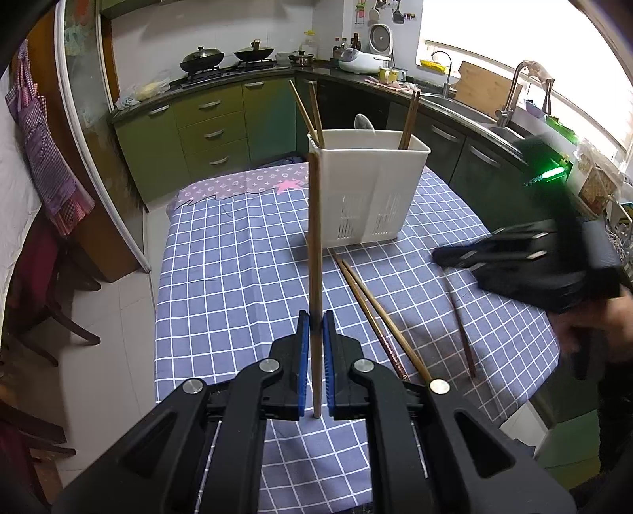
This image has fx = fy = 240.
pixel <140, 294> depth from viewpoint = 108.5 cm.
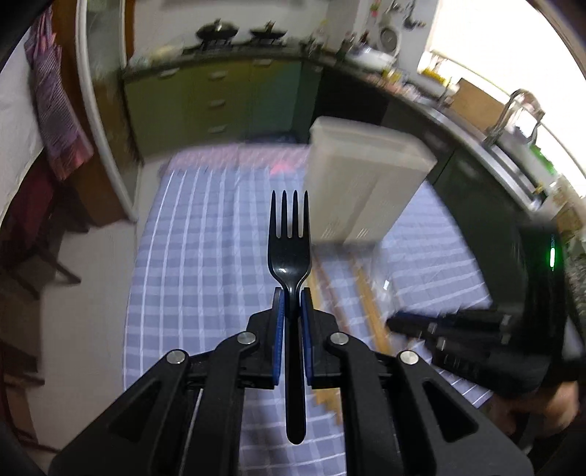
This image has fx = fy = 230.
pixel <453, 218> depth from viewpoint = 74.3 cm.
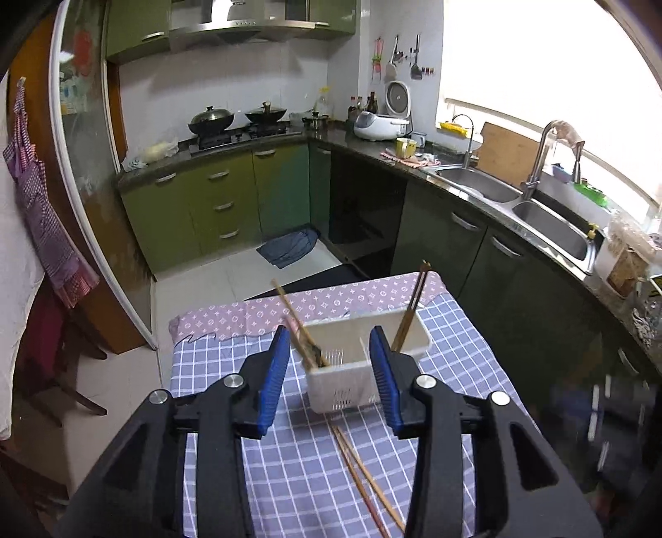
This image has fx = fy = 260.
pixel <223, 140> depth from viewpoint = 141.0 cm.
